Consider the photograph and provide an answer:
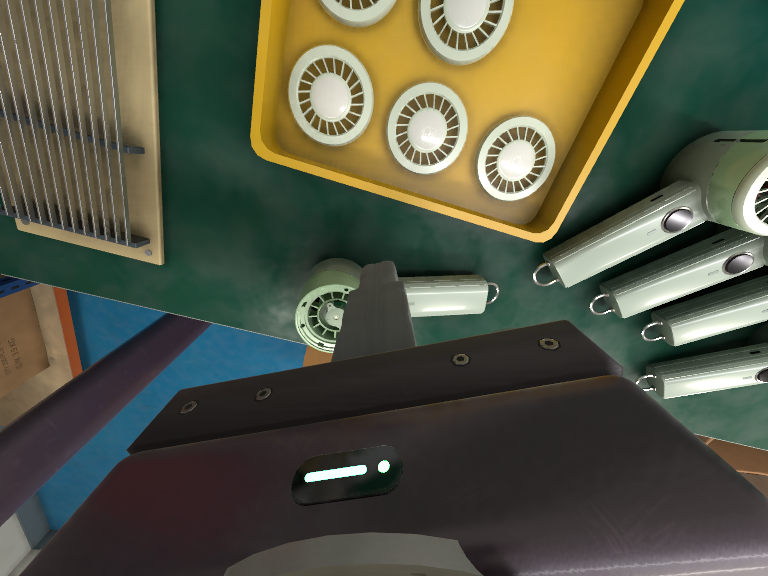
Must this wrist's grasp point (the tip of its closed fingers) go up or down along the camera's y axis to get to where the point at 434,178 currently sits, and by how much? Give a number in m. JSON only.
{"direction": "up", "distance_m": 0.085}

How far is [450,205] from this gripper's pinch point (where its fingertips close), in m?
0.093

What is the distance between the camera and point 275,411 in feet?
0.213

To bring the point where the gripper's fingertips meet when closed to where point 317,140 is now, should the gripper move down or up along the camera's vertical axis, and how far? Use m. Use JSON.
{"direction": "up", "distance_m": 0.106}

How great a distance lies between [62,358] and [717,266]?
1815 millimetres

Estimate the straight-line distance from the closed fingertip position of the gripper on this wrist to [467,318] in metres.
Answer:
0.142

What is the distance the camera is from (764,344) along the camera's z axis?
0.929ft

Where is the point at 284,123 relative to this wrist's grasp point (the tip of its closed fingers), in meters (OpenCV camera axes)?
(-0.074, -0.120, 0.028)

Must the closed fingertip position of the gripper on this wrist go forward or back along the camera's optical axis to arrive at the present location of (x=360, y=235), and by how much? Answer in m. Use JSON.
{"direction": "forward", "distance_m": 0.068}

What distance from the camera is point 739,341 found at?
0.303 m

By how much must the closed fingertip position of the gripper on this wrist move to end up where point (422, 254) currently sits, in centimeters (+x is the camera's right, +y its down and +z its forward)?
(3.8, -2.6, 7.5)

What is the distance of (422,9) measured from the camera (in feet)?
0.595

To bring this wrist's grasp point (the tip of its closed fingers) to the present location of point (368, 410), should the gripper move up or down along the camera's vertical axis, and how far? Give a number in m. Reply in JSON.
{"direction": "down", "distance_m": 0.032}

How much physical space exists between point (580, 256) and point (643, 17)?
0.522 feet

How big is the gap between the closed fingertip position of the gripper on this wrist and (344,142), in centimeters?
11.2

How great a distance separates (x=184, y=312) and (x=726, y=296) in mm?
521

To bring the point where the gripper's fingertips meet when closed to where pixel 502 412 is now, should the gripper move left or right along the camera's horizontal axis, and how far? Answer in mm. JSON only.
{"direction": "right", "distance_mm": 24}

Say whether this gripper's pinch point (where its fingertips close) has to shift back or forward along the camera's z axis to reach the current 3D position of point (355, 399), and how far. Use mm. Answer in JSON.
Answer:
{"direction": "back", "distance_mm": 123}

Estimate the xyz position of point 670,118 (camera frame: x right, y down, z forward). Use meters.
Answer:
(0.222, -0.131, 0.216)

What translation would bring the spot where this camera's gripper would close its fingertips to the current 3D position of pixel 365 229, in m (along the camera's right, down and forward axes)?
(-0.015, -0.047, 0.065)
